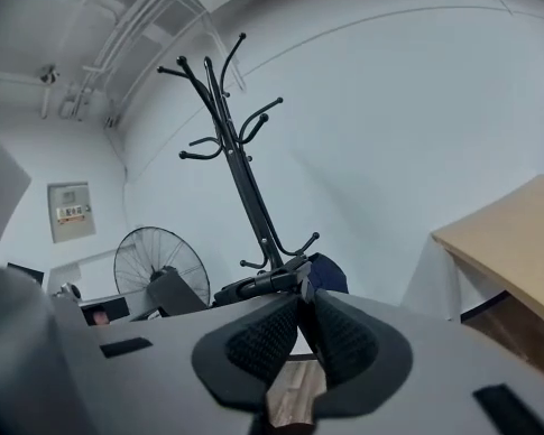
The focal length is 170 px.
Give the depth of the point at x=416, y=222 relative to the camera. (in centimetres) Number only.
72.9

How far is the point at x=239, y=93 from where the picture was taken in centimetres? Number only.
109.5

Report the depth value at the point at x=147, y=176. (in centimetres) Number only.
164.7

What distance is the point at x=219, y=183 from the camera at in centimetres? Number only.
124.5

